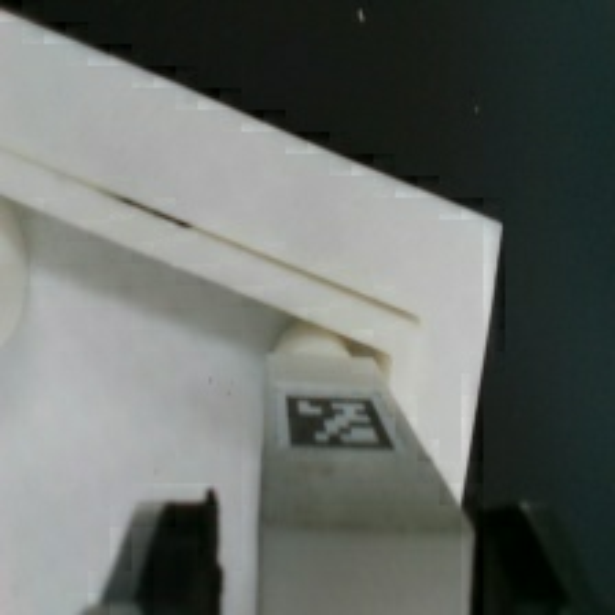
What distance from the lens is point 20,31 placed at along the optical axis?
116 mm

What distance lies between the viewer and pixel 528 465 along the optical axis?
0.537 ft

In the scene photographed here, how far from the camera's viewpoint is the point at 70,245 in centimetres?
14.5

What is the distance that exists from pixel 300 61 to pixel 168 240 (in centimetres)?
5.8

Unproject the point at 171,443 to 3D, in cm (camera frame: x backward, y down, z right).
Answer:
(-15.2, 2.8, -4.9)

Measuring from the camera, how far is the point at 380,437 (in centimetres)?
8.0

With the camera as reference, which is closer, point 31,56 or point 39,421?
point 31,56

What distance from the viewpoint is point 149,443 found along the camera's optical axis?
0.15m

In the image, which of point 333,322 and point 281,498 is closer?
point 281,498

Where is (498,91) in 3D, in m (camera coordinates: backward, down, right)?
(-0.152, -0.041, 0.065)

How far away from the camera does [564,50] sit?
152mm

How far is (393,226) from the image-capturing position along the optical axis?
4.93 inches

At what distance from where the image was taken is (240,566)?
15.7cm

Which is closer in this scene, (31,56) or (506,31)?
(31,56)

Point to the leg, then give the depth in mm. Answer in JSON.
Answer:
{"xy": [341, 435], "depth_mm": 82}

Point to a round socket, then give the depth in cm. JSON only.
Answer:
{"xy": [336, 347], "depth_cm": 13.1}

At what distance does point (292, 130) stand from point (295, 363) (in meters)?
0.05

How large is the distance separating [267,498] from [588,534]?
159 millimetres

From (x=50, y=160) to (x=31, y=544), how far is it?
0.08m
